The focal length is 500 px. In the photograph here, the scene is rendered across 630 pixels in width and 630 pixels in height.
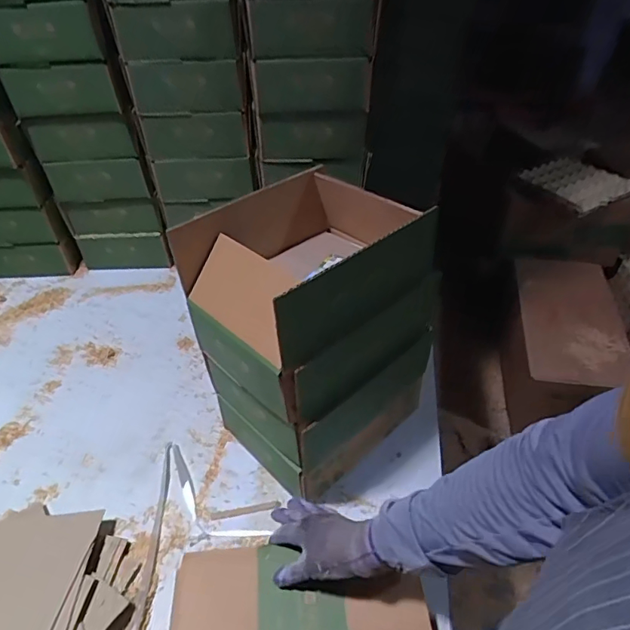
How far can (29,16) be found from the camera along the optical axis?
82.4cm

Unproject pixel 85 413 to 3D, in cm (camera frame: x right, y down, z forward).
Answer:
(-38.4, 16.5, 84.3)

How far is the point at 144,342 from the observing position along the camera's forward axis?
969 millimetres

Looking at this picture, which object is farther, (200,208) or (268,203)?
(200,208)

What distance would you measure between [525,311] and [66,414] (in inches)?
51.87

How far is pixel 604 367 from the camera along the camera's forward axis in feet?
4.832

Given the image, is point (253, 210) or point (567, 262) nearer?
point (253, 210)

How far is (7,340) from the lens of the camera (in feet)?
3.266

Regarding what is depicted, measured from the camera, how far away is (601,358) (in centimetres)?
148.8

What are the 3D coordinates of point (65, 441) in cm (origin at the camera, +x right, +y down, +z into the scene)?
(-39.4, 19.9, 79.5)

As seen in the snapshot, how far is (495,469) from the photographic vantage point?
0.446 m

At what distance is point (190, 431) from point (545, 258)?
139.7 centimetres

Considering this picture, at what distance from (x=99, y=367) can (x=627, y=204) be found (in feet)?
5.516

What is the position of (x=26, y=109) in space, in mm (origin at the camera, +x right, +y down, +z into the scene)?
(-532, -379, 926)

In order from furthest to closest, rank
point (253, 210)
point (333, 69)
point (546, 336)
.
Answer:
point (546, 336)
point (333, 69)
point (253, 210)

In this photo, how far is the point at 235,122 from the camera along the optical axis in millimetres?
931

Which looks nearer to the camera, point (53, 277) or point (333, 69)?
point (333, 69)

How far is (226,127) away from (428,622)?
835mm

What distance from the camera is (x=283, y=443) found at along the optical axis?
636 millimetres

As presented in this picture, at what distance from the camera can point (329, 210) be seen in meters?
0.728

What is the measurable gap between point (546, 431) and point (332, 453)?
0.301m

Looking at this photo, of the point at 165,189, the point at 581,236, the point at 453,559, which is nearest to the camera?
the point at 453,559

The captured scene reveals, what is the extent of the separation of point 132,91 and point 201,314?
52.5 centimetres
